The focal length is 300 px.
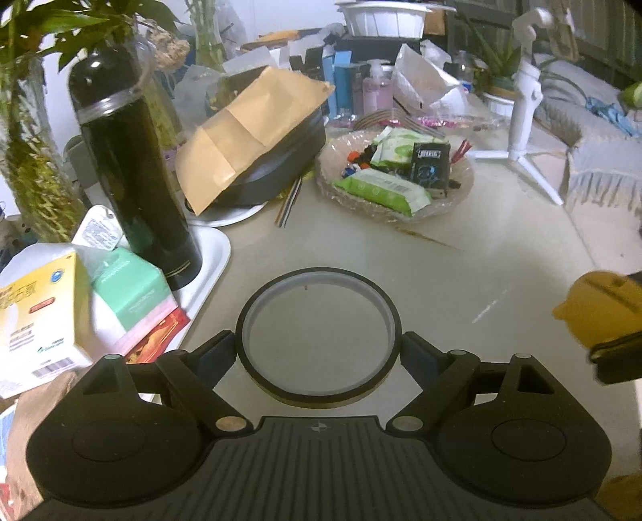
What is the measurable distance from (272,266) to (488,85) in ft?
5.086

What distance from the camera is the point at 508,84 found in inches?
42.04

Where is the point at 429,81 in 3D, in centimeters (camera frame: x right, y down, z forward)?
(22.1, -36.9, 48.0)

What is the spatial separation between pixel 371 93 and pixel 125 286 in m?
0.552

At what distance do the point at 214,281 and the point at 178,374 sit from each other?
0.652 feet

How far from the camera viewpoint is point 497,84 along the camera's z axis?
1.094 metres

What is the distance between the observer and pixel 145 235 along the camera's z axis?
23.9 cm

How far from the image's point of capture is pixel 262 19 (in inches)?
37.90

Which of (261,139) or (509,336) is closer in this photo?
(509,336)

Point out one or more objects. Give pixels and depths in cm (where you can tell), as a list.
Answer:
- black tape ring (318,284)
- beige bench (461,256): 28.8 cm

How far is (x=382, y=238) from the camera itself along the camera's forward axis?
319mm

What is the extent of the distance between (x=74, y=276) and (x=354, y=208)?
0.304 meters

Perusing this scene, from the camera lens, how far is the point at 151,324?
22.9cm

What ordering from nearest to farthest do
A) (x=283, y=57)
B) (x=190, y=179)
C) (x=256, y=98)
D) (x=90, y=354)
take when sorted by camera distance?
(x=90, y=354)
(x=190, y=179)
(x=256, y=98)
(x=283, y=57)

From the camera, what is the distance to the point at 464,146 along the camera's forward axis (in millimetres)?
390

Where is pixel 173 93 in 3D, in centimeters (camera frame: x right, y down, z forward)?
(-29.2, -34.9, 47.6)

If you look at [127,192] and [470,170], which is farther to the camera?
[470,170]

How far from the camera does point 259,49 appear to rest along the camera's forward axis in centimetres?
44.6
